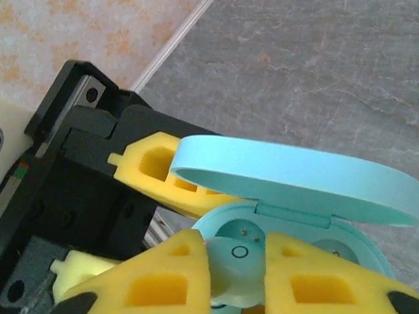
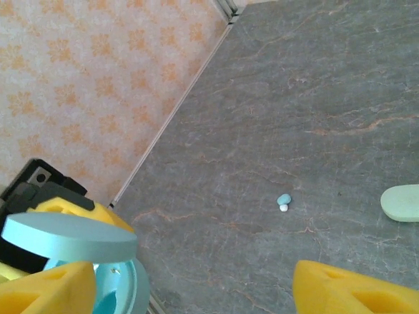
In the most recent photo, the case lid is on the left.
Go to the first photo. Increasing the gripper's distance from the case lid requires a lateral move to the left.
